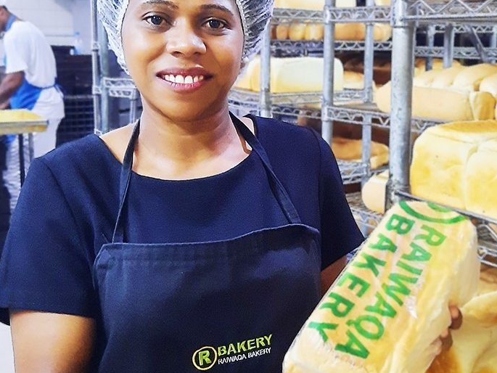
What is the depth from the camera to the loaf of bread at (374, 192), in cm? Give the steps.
Edges: (385, 170), (380, 214)
True span across the view: about 16.4 cm
Span in the image = sqrt((385 - 380)^2 + (214 - 170)^2) = 44 px
Focal length: about 660 px
Depth = focal length * true span / span in the image = 660 * 16.4 / 44 = 246.0 cm
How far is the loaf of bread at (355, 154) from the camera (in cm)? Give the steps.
Edges: (332, 149), (388, 157)
True span across the view: about 32.0 cm
Span in the image = sqrt((388 - 332)^2 + (157 - 149)^2) = 57 px
Depth = focal length * true span / span in the image = 660 * 32.0 / 57 = 370.5 cm
